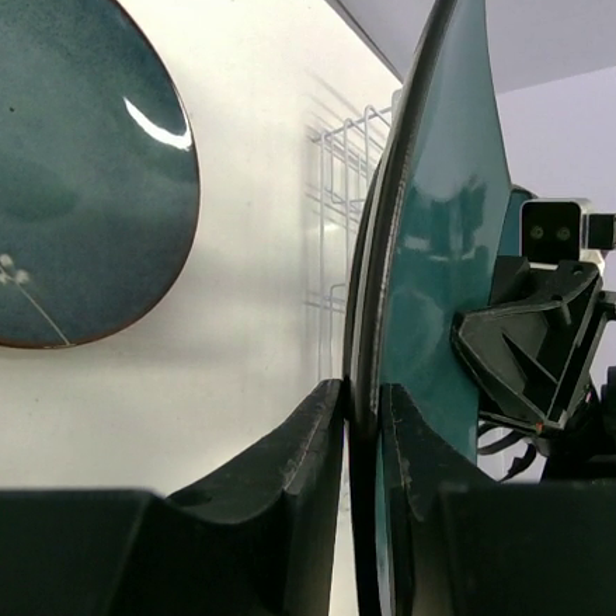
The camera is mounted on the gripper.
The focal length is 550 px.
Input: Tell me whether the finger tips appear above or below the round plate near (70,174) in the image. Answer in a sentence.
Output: In the image, the finger tips are below the round plate near (70,174).
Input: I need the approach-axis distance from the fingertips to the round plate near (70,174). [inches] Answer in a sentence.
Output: The forward offset of the round plate near (70,174) from the gripper's fingertips along the tool axis is 7.0 in.
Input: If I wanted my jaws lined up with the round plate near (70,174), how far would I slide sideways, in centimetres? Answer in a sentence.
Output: To line the gripper up with the round plate near (70,174), it needs to move 17.1 cm left.
